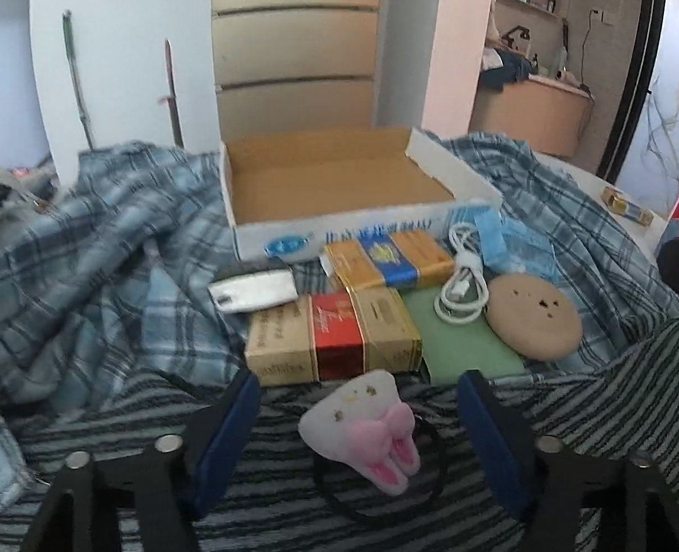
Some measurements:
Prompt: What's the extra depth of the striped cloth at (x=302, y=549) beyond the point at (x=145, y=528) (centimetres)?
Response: Around 4.9 cm

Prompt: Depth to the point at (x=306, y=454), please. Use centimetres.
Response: Around 13.3 cm

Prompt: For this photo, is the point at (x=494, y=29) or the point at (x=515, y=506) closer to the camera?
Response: The point at (x=515, y=506)

